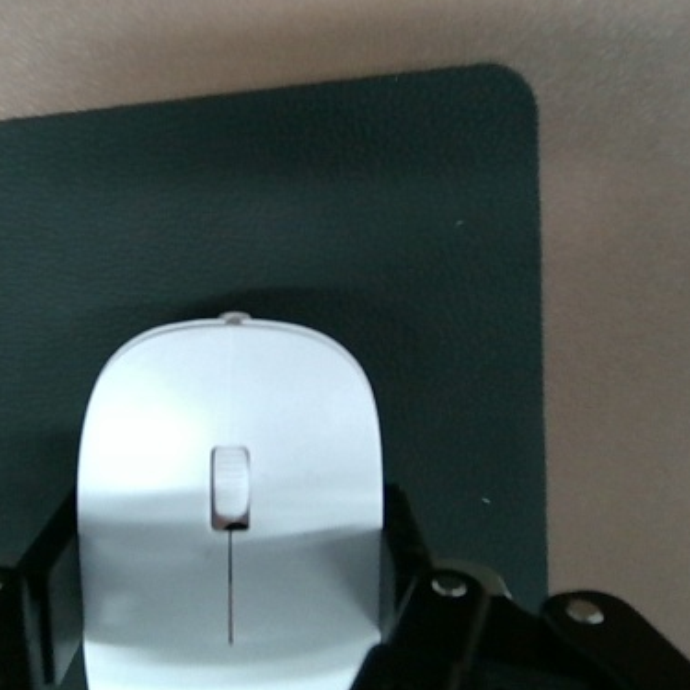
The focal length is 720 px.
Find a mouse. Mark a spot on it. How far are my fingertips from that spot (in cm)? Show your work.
Where the fingertips would meet: pixel (237, 542), depth ≈ 16.4 cm
Mouse: pixel (229, 471), depth ≈ 13.5 cm
Ahead = object depth - fingertip depth = 13.5 - 16.4 = -2.9 cm
Right of the fingertips ≈ 0.0 cm
Down from the fingertips ≈ -2.5 cm
Distance = √(ahead² + right² + down²) = √((-2.9)² + 0.0² + (-2.5)²) = 3.8 cm
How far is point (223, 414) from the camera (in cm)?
13.5
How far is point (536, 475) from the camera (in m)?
0.172
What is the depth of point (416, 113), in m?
0.151
